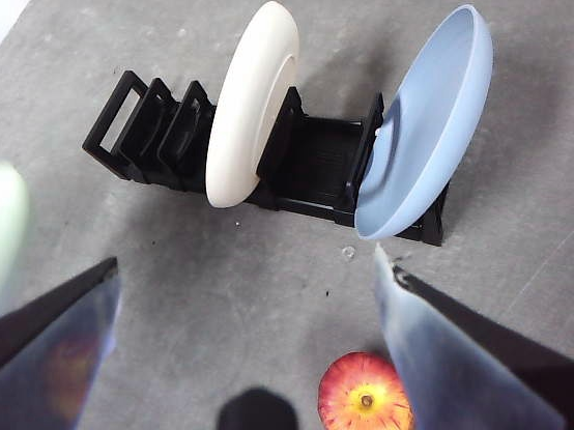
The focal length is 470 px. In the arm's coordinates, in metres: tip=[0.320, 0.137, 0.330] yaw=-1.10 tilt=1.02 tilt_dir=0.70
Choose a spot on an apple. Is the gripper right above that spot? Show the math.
Apple: at (365, 403)
Going straight down, the gripper lands at: (368, 411)
Error right in the image: about -0.002 m
Error up in the image: about 0.005 m
Image right, in the arm's axes = (cos(yaw), sin(yaw)) = (cos(-1.10), sin(-1.10)) = (0.454, -0.891)
Image up, in the arm's axes = (-sin(yaw), cos(yaw)) = (0.891, 0.454)
Move = error right * image right + error up * image up = -0.002 * (0.454, -0.891) + 0.005 * (0.891, 0.454) = (0.004, 0.004) m
Goal = tip + move = (0.320, 0.137) + (0.004, 0.004) = (0.324, 0.141) m
Distance to move = sqrt(0.004^2 + 0.004^2) = 0.006 m
Lined up (within 0.02 m)? 0.006 < 0.02, so yes
